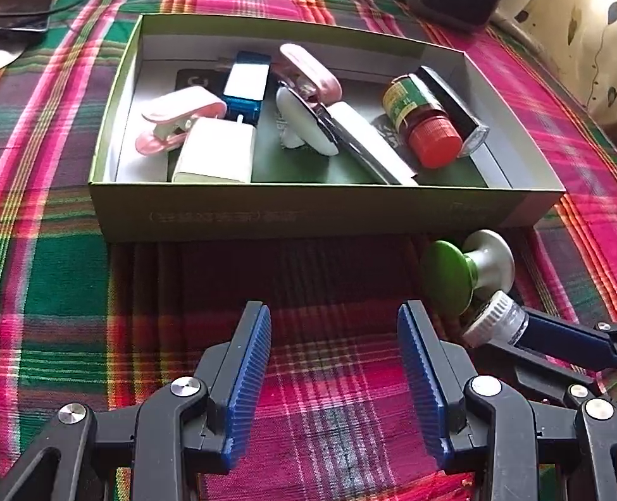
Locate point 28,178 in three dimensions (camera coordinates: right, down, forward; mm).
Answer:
(-140, -31, 155)

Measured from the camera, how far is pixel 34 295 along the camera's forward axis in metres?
0.128

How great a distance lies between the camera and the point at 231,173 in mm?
155

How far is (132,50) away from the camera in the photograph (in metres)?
0.179

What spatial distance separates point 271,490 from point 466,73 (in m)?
0.294

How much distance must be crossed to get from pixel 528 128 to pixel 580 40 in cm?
38.9

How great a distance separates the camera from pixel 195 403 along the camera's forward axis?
77 mm

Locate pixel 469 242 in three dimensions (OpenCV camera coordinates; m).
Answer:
(0.073, -0.003, 0.167)

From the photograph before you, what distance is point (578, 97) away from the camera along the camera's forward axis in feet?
1.630

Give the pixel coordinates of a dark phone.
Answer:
(13, 6)

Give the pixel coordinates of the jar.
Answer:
[494, 319]

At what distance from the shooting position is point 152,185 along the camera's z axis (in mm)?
126

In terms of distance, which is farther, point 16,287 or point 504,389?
point 16,287

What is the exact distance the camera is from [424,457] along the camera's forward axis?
0.131 meters

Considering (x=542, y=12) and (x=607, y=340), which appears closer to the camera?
(x=607, y=340)

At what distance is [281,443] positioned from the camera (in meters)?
0.124

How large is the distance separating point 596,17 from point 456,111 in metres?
0.517

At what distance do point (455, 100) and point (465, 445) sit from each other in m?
0.214

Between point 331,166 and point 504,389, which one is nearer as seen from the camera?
point 504,389
